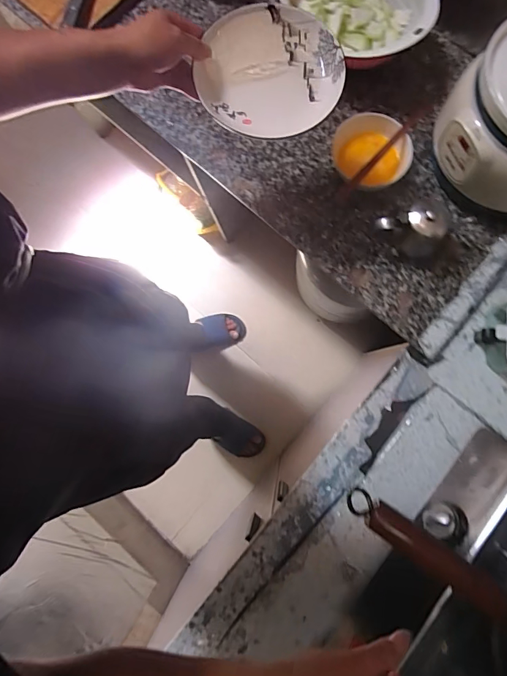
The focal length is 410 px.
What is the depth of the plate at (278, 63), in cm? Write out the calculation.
Opposite edges: (192, 72), (346, 72)
Physical size ≈ 19.0 cm
Apparent size = 346 - 192 = 154 px
Depth = focal length × physical size / apparent size = 410 × 19.0 / 154 = 50.6 cm
